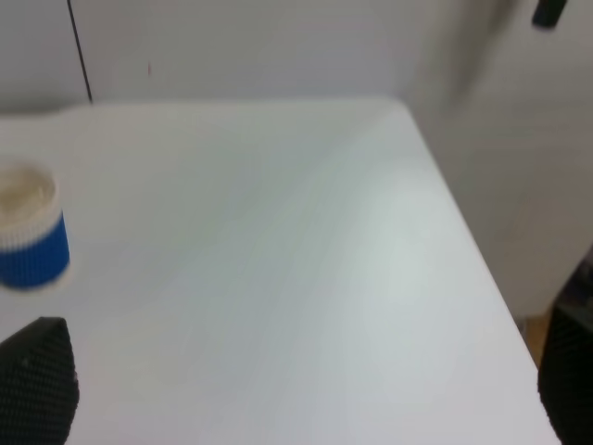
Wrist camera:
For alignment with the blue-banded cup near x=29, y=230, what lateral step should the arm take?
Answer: Best guess: 19.8 cm to the left.
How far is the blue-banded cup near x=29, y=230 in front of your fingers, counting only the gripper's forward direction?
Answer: Looks like 28.3 cm.
